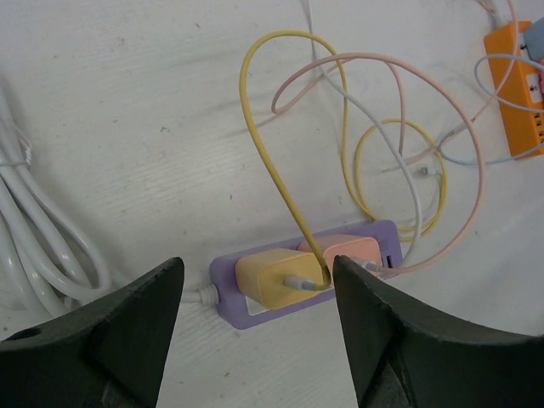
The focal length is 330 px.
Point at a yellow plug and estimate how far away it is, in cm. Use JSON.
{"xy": [263, 272], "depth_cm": 18.8}
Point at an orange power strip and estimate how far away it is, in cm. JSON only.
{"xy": [524, 127], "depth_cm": 38.9}
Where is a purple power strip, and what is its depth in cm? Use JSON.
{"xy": [233, 308], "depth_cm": 22.5}
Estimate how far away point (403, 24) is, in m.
0.352
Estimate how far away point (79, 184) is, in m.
0.218
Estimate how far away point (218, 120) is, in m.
0.261
